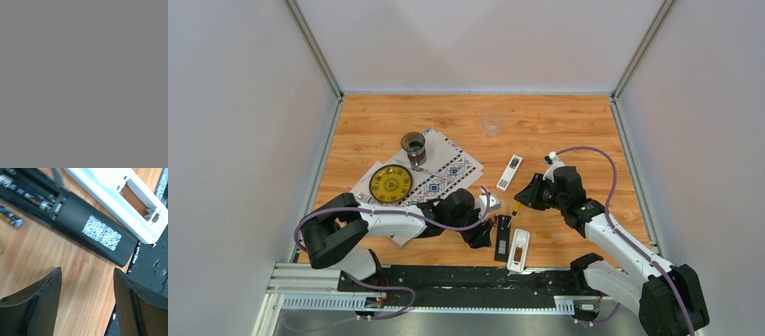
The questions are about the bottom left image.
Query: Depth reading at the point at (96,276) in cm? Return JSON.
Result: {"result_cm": 17.1}
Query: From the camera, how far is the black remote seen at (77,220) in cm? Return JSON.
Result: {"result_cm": 14.3}
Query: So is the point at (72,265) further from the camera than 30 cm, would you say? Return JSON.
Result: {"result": false}
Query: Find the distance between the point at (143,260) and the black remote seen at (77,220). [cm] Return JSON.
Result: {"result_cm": 10.1}
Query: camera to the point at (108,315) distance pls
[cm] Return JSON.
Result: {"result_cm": 18.1}
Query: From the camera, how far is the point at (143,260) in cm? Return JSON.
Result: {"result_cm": 18.9}
